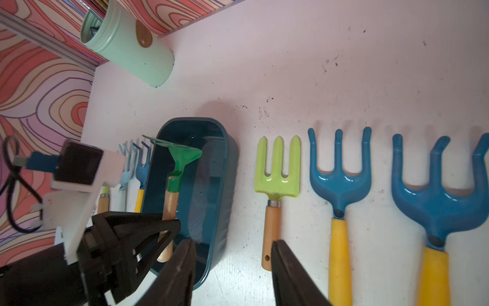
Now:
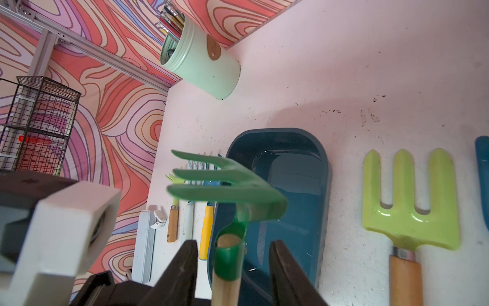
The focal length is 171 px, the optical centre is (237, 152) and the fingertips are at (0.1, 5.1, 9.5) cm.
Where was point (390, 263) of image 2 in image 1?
[266, 211]
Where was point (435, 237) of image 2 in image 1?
[289, 191]
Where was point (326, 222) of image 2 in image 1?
[233, 190]
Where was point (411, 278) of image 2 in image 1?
[274, 217]
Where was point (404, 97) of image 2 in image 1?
[283, 100]
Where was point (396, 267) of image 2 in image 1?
[268, 212]
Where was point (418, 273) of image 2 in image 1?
[278, 214]
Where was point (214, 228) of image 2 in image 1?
[143, 207]
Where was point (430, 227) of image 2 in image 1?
[287, 185]
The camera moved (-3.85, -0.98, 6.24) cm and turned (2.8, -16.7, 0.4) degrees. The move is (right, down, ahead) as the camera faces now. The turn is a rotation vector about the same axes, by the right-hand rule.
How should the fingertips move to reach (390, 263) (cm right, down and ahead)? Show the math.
Match in image 1: (266, 211)
Lens distortion: small
With the camera's turn undone = (266, 211) rotated by (-2.8, 16.7, -0.4) degrees = (323, 227)
Parallax in x = 323 - 390 = -67 px
Pixels from centre = 323 - 237 = 86 px
Depth = (focal length * move right - pixels from centre * move ahead) / parallax = (171 * (-3.85) - 86 * 6.24) / (-67) = (-658.35 - 536.64) / (-67) = -1194.99 / (-67) = 17.8 cm
Right of the camera ~ 16.0 cm
Down from the camera ~ 10.7 cm
Offset = (right, down, depth) - fingertips = (16.0, 10.7, 17.8) - (0.1, 5.1, 9.5) = (15.9, 5.6, 8.3) cm
Between the fingers? no
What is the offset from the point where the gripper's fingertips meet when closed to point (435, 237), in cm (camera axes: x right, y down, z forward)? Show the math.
Match in image 1: (289, 191)
Lens distortion: small
With the camera's turn undone = (289, 191) rotated by (-2.8, 16.7, -0.4) degrees = (352, 206)
Parallax in x = 352 - 435 = -83 px
Pixels from centre = 352 - 237 = 115 px
Depth = (focal length * move right - pixels from centre * move ahead) / parallax = (171 * (-3.85) - 115 * 6.24) / (-83) = (-658.35 - 717.6) / (-83) = -1375.95 / (-83) = 16.6 cm
Right of the camera ~ 19.3 cm
Down from the camera ~ 7.6 cm
Offset = (right, down, depth) - fingertips = (19.3, 7.6, 16.6) - (0.1, 5.1, 9.5) = (19.2, 2.5, 7.1) cm
Between the fingers? no
